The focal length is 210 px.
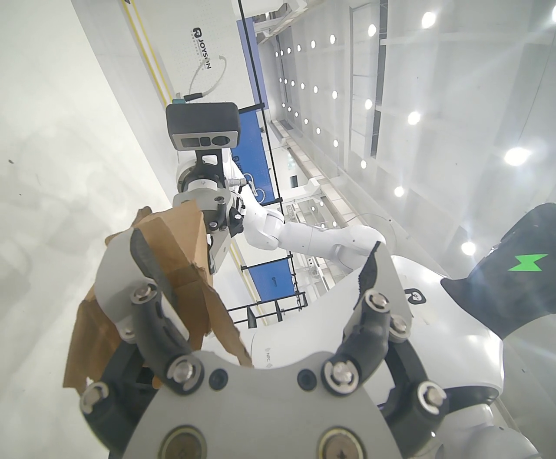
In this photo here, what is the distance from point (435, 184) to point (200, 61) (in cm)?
457.3

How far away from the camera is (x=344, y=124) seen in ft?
18.710

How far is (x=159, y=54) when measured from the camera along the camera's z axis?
2210mm

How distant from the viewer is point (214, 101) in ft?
8.370

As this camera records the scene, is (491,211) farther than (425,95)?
No

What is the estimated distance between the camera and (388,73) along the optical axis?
418.4cm

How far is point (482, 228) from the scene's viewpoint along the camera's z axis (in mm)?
3373

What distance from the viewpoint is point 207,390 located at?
0.053 m

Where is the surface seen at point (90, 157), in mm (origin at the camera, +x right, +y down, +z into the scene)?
(-331, -144, 376)

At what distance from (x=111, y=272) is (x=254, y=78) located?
9.954 ft

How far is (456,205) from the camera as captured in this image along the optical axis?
370.8cm

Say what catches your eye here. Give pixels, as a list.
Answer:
- carton (182, 244)

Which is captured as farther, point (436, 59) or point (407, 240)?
point (407, 240)

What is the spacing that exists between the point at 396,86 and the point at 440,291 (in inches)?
215.61

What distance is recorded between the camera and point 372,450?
0.143ft

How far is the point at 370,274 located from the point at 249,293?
4.747 metres

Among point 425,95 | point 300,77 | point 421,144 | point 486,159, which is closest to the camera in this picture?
point 486,159

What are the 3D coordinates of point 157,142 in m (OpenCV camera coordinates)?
(-1.175, -0.991, 2.220)
